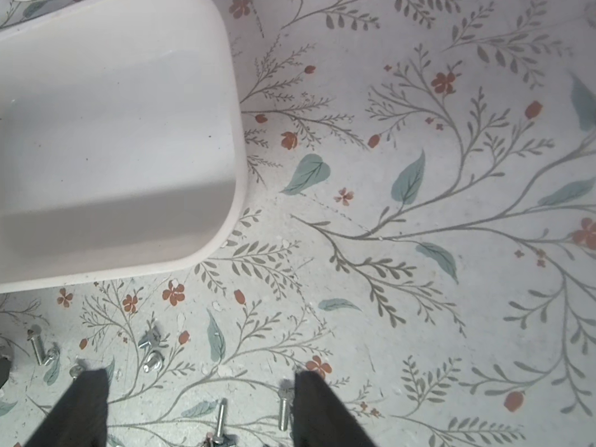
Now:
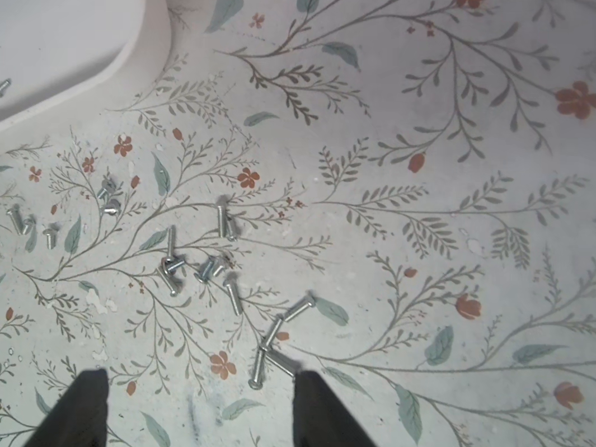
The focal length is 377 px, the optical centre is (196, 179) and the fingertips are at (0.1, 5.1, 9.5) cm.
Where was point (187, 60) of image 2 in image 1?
[259, 218]
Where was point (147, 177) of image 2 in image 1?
[199, 335]
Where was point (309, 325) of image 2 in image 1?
out of view
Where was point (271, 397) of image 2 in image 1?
out of view
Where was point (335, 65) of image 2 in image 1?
[430, 269]
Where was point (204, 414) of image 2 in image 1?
out of view
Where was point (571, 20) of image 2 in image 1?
out of view
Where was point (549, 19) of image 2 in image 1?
out of view
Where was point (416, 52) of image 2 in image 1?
[523, 280]
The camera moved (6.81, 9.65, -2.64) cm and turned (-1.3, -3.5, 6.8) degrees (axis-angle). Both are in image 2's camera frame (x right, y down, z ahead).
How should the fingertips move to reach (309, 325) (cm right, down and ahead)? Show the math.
Match in image 1: out of view, so can't triangulate
Depth by eye ≈ 24.4 cm
Right of the camera ≈ 7.3 cm
Down from the camera ≈ 8.8 cm
Offset = (right, down, depth) - fingertips = (7.3, 8.8, 24.4) - (0.1, 5.1, 9.5) = (7.2, 3.7, 14.9) cm
Would the fingertips close on that exact spot? no
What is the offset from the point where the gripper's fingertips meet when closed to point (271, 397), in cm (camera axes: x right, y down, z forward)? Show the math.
Match in image 1: out of view, so can't triangulate
Depth by eye ≈ 25.2 cm
Right of the camera ≈ 5.0 cm
Down from the camera ≈ 13.6 cm
Offset = (right, down, depth) - fingertips = (5.0, 13.6, 25.2) - (0.1, 5.1, 9.5) = (4.9, 8.5, 15.7) cm
Would the fingertips close on that exact spot? no
